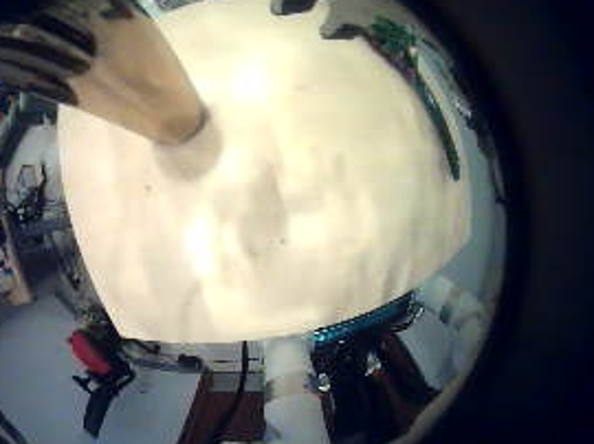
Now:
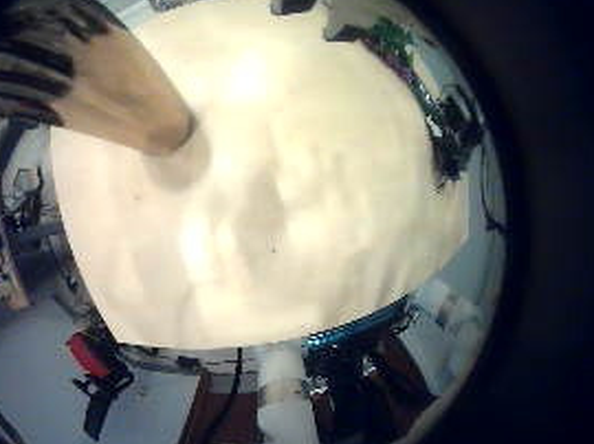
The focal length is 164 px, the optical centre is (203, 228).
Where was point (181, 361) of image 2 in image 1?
[182, 359]
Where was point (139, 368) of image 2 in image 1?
[140, 365]
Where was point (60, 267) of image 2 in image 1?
[62, 262]
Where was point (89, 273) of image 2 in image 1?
[94, 265]
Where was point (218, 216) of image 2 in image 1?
[227, 208]
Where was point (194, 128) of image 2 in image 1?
[206, 121]
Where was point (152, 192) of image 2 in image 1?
[161, 183]
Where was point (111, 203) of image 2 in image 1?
[119, 194]
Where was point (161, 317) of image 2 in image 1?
[166, 311]
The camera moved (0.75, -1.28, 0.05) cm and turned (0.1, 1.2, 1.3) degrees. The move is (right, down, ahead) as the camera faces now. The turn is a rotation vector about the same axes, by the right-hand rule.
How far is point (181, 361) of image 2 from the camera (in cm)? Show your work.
In image 1: (182, 359)
Lens distortion: too large to triangulate
Depth by eye ≈ 135.5 cm
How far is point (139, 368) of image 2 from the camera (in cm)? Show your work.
In image 1: (140, 365)
Lens distortion: too large to triangulate
Depth by eye ≈ 150.1 cm
